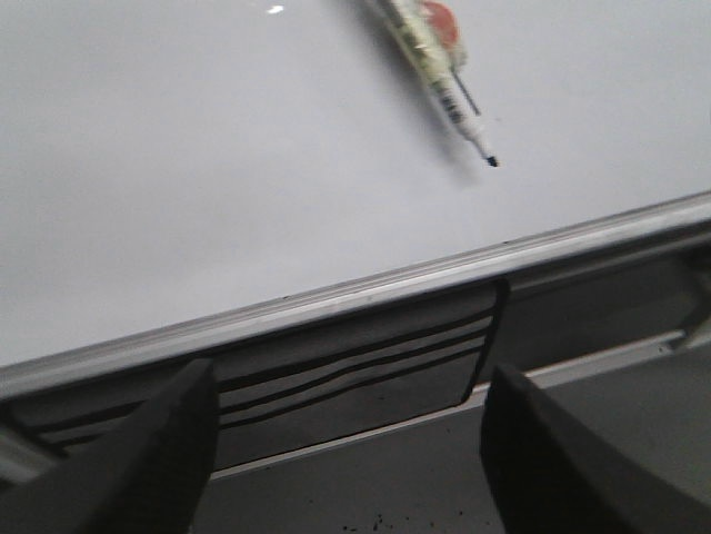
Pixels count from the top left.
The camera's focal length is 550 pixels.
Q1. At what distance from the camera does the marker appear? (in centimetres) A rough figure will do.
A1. The marker lies at roughly 25 centimeters from the camera.

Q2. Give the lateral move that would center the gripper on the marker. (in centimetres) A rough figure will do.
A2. The side offset from the fingertips to the marker works out to 3 centimeters to the right.

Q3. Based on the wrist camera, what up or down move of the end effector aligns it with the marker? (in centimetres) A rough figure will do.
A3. Relative to where the jaws point in the wrist view, the marker is 8 centimeters up.

